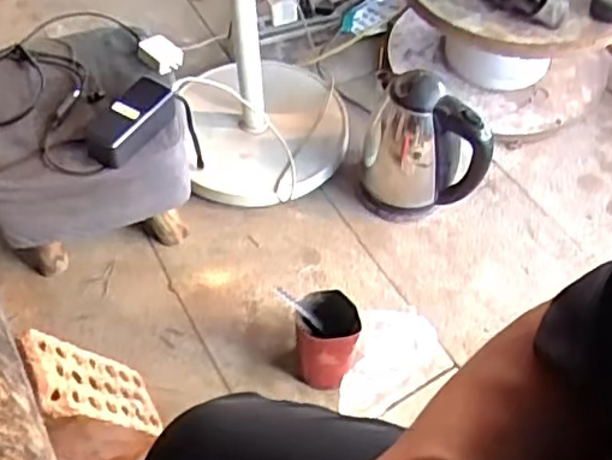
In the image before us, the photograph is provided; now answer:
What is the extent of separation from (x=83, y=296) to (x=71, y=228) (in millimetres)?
129

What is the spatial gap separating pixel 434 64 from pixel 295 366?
2.091ft

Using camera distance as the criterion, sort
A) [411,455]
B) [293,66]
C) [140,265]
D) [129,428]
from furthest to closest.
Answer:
[293,66] → [140,265] → [129,428] → [411,455]

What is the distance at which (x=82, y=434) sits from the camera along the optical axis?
0.82 metres

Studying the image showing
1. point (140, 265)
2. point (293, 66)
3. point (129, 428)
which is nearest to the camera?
point (129, 428)

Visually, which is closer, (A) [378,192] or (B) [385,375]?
(B) [385,375]

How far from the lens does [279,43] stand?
4.515ft

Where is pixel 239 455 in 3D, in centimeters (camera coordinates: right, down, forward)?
(-5.0, 17.0, 53.8)

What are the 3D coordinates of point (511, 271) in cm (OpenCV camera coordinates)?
(32.3, 6.5, 112.4)

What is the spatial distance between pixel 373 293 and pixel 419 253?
111 millimetres

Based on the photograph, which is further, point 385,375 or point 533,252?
point 533,252

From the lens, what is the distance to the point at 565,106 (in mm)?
1301

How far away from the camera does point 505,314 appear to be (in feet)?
3.57

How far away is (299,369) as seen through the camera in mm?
1025

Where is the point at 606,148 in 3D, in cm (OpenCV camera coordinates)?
(52.4, -14.2, 125.1)

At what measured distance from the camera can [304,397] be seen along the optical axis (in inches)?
39.40

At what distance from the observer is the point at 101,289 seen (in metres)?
1.08

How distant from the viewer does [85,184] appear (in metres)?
0.94

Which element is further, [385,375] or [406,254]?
[406,254]

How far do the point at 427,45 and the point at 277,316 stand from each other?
62.1 cm

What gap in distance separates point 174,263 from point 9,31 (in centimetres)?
66.2

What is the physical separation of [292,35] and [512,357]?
1.06 m

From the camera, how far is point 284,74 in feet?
4.33
